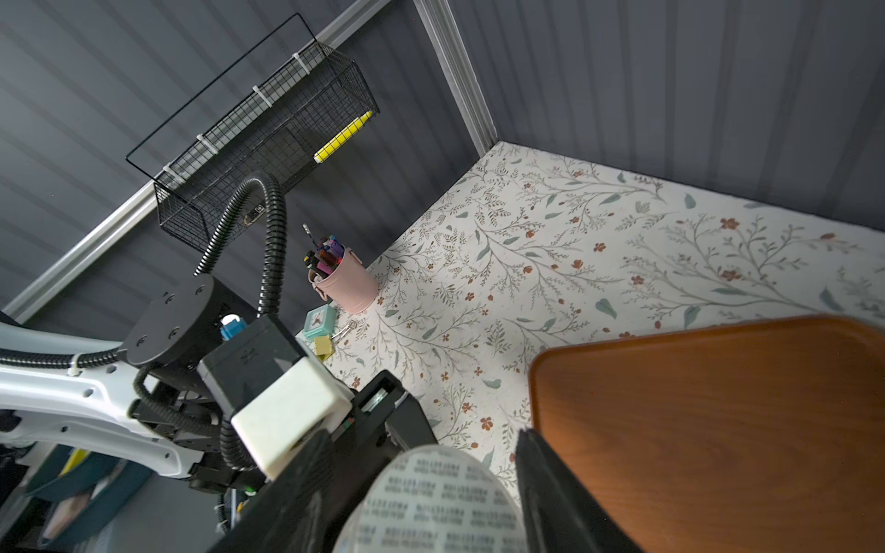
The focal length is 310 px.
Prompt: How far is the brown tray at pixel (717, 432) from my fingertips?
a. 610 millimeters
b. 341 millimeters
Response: b

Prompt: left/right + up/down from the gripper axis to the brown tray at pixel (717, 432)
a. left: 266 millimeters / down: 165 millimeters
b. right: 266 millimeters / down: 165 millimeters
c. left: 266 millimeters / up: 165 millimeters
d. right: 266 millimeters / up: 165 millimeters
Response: b

